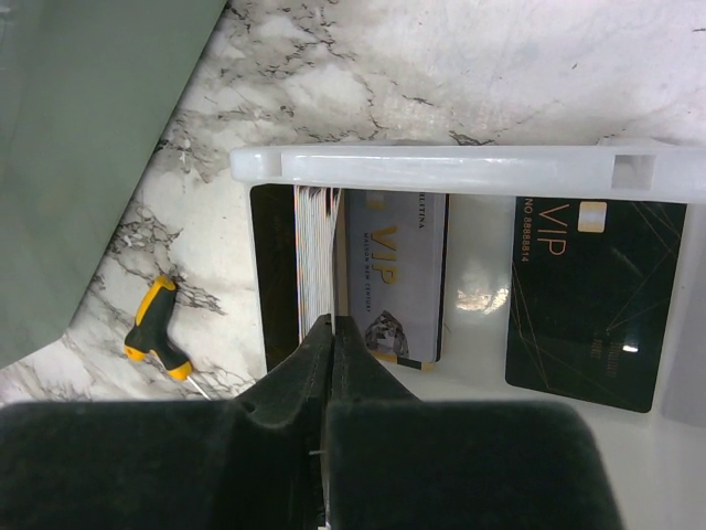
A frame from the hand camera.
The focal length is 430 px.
Of the black card near (596, 305) and the spot at (99, 179), the camera is farther from the spot at (99, 179).
The white tray near (463, 171) sits 3.9 in from the camera.
The extra depth of the spot at (351, 246) over the spot at (688, 43) is 2.8 in.
Looking through the camera, the silver-grey card near (396, 277) is about 7.9 in away.
The camera is separated from the spot at (103, 198) by 9.7 in.
